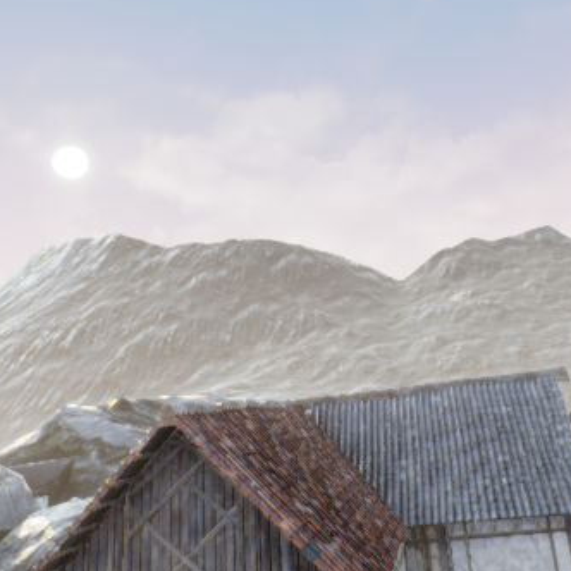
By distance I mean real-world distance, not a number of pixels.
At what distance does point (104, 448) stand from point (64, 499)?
8.21 feet

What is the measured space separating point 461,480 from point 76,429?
21.1m

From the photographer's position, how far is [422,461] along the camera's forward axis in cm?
1429

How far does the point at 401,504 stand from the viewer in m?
13.6

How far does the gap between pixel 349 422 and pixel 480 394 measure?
3736 millimetres

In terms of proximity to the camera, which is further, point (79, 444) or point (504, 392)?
point (79, 444)

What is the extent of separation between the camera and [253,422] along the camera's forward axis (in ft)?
39.7

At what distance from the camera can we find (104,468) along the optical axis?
27.5 m

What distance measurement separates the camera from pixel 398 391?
633 inches

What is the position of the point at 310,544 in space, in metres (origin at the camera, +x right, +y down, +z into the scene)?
(0.48, 3.78, 8.63)

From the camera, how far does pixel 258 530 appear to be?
951cm

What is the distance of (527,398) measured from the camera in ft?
48.1

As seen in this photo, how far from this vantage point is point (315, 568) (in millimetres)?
9138

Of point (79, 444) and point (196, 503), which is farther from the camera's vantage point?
point (79, 444)

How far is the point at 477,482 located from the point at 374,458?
2722mm

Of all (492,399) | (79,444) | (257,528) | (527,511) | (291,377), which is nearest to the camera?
(257,528)

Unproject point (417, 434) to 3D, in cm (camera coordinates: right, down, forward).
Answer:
(367, 397, 1488)

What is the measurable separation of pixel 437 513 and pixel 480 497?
3.57ft

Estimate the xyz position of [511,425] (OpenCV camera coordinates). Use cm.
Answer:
(605, 370, 1419)

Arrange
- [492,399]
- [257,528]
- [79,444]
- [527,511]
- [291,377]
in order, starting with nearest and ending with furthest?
[257,528], [527,511], [492,399], [79,444], [291,377]

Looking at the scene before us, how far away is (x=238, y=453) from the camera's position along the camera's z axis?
9.95 metres

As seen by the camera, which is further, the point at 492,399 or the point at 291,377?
the point at 291,377

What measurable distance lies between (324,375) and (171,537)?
6958 cm
